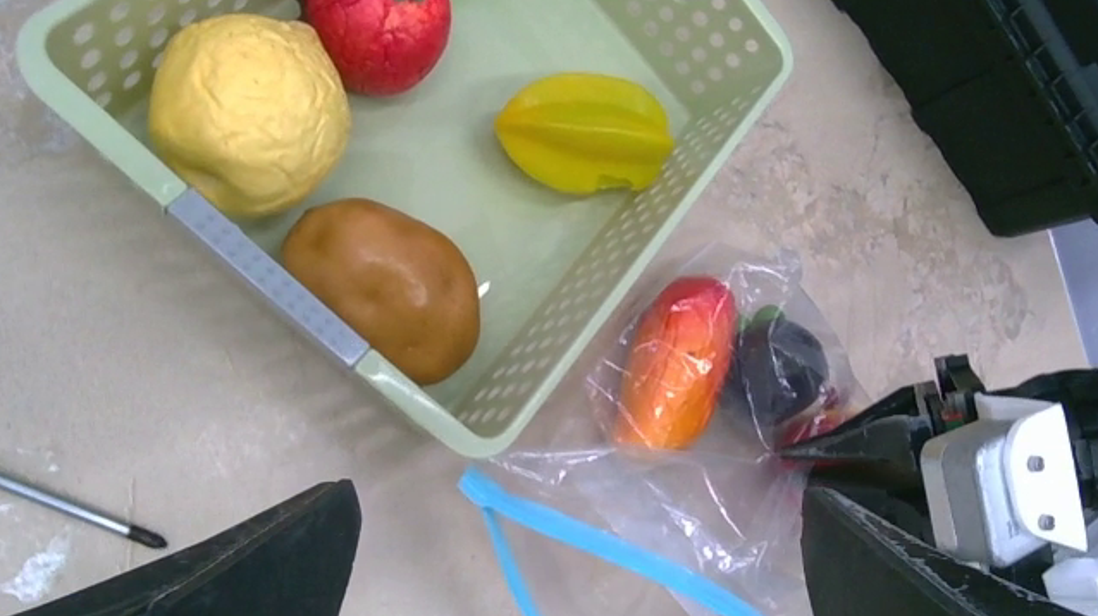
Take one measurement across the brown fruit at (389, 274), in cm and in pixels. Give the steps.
True span ≈ 9.0 cm
Opposite edges: (314, 207), (474, 350)
Span in pixels = √((474 − 314)² + (350 − 207)²) = 215 px
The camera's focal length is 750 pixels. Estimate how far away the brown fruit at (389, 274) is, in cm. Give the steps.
Distance = focal length × true span ÷ span in pixels = 750 × 9.0 ÷ 215 = 31.4 cm
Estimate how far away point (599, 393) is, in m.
0.411
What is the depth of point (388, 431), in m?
0.353
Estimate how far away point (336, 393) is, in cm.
34.3
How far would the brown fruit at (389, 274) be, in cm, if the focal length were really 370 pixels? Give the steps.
Distance = focal length × true span ÷ span in pixels = 370 × 9.0 ÷ 215 = 15.5 cm
